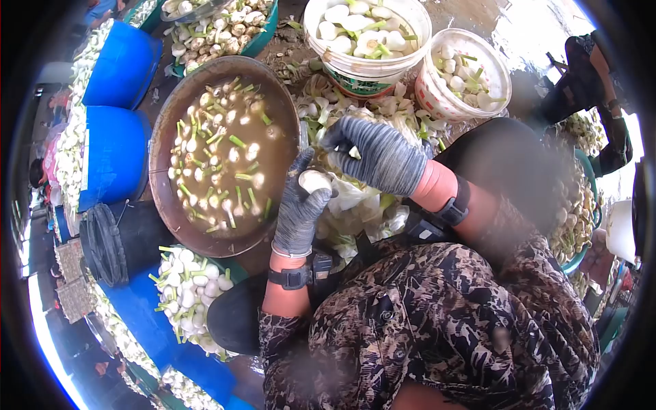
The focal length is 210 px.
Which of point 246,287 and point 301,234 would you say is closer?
point 301,234

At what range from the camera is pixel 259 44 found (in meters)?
0.545

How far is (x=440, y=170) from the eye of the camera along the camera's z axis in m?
0.236

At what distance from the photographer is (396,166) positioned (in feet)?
0.744

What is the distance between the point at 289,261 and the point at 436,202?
0.735 feet

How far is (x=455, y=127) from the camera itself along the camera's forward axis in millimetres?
590

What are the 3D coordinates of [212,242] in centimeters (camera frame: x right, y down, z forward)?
(-39.9, 11.3, 63.2)

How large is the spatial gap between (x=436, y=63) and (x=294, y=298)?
698 mm

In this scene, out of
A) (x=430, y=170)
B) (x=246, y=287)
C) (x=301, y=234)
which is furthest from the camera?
(x=246, y=287)

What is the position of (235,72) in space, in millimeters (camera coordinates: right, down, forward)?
(-301, -438, 517)

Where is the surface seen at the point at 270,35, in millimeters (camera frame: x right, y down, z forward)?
(-223, -655, 566)

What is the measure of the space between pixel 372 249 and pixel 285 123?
1.420 ft

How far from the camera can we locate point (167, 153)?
0.625 meters

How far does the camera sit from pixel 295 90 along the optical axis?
63.6 centimetres

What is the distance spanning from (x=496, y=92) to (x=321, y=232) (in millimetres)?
701

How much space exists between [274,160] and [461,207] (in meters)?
0.503

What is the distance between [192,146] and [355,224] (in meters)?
0.612

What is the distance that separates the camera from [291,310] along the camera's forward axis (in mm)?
307

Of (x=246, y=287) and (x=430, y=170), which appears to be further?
(x=246, y=287)

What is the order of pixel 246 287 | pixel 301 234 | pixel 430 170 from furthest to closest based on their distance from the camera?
pixel 246 287
pixel 301 234
pixel 430 170

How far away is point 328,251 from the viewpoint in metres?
0.684

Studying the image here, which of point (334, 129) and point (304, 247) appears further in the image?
point (304, 247)

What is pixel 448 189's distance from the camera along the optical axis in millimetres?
228
